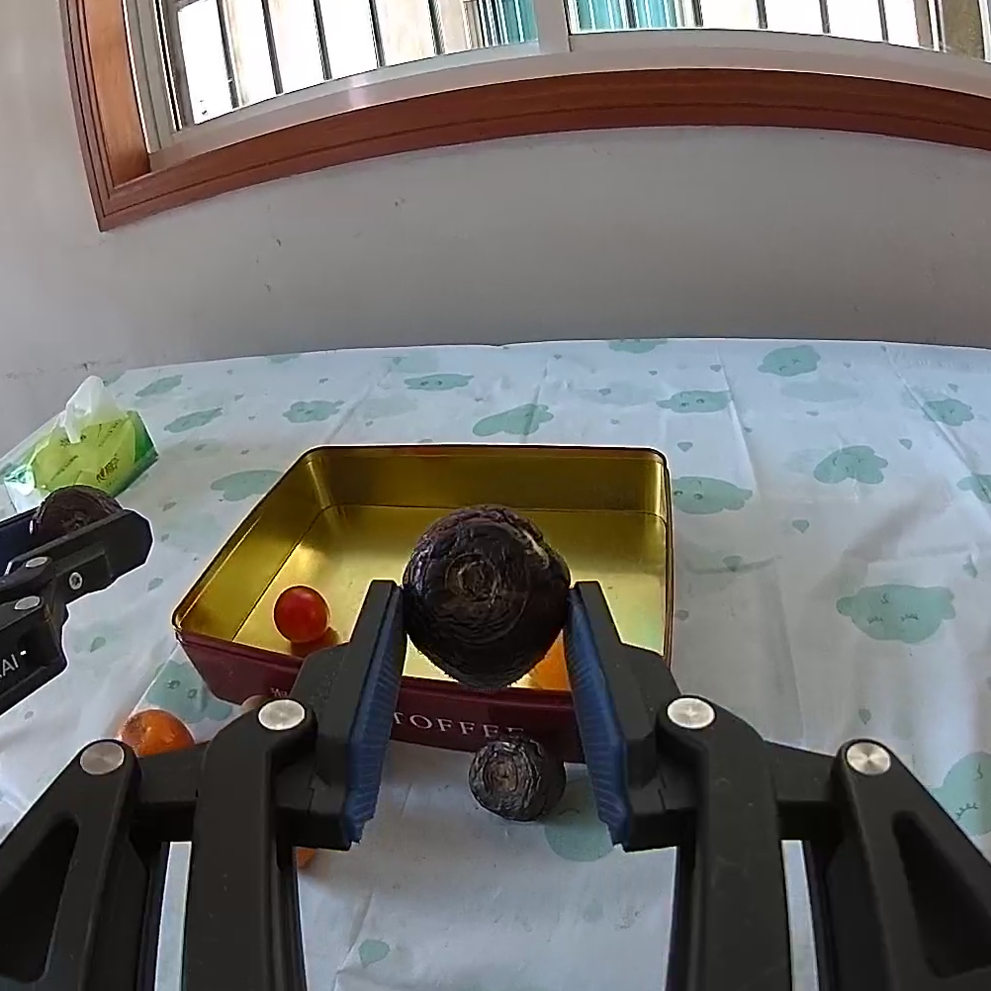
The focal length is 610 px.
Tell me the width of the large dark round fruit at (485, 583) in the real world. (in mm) 34 millimetres
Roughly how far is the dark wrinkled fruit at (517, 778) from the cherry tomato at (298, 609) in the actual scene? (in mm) 155 millimetres
